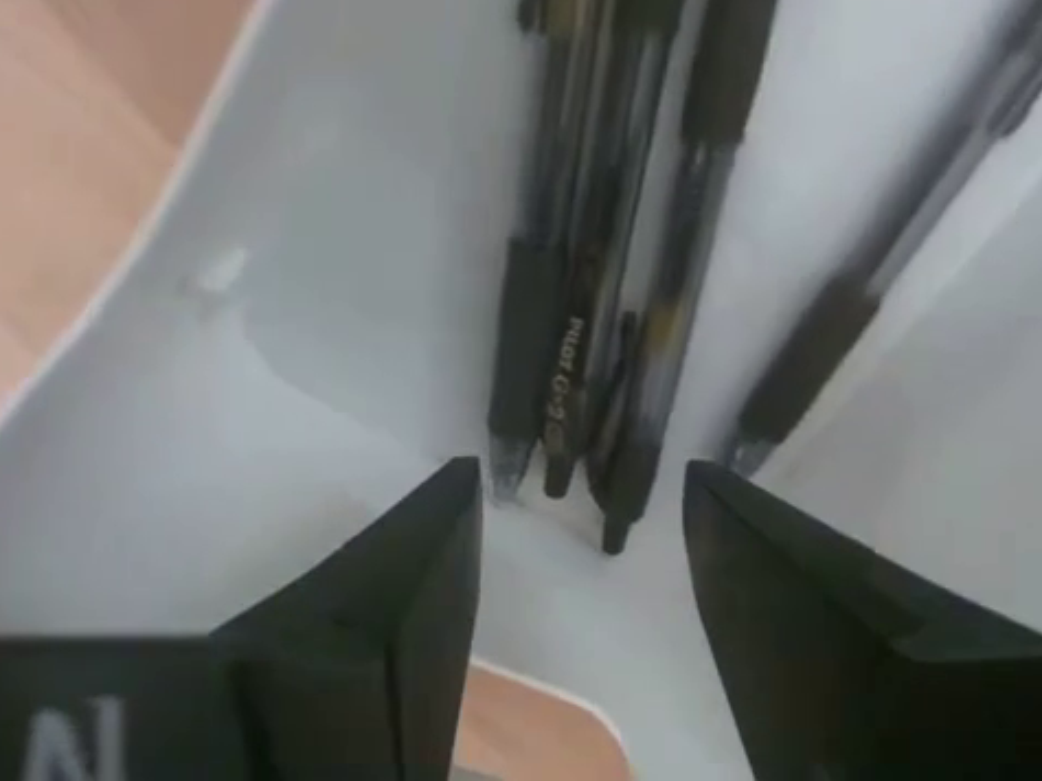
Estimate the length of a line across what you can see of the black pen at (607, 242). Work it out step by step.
Real size ≈ 1.1 cm
Opposite edges: (572, 235), (628, 246)
Size in the image = √((628 − 572)² + (246 − 235)²) = 57 px
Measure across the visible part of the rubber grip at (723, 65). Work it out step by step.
Real size ≈ 1.2 cm
Opposite edges: (693, 59), (760, 73)
Size in the image = √((760 − 693)² + (73 − 59)²) = 68 px
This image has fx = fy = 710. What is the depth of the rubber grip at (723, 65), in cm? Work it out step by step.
Depth = focal length × real size ÷ size in the image = 710 × 1.2 ÷ 68 = 12.5 cm
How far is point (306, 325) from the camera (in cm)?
14.0
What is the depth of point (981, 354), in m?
0.15
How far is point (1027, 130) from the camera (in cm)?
13.3
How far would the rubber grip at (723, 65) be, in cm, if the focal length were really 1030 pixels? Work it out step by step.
Depth = focal length × real size ÷ size in the image = 1030 × 1.2 ÷ 68 = 18.2 cm
